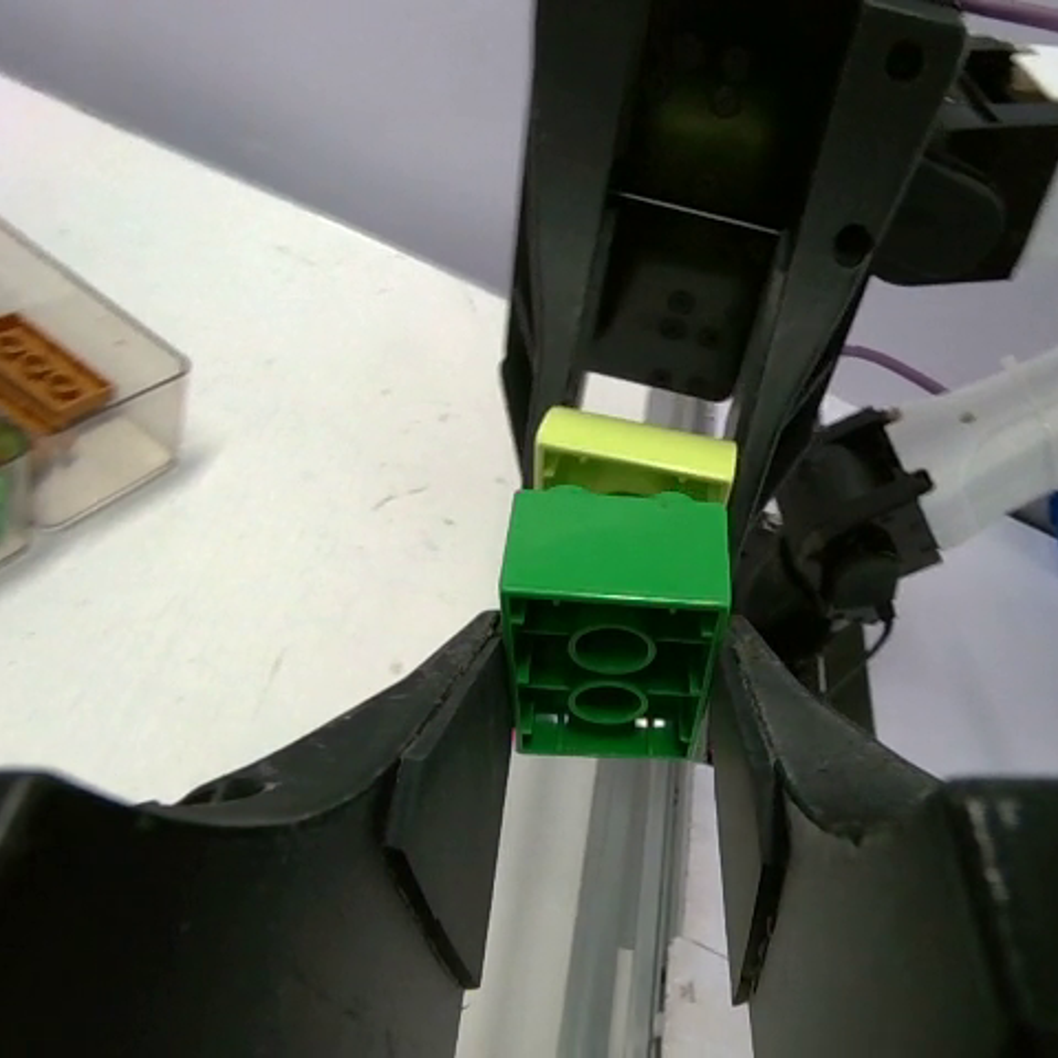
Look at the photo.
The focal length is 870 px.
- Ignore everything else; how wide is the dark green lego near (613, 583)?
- about 1.2 in
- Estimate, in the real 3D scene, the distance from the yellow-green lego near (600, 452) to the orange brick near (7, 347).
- about 16.5 in
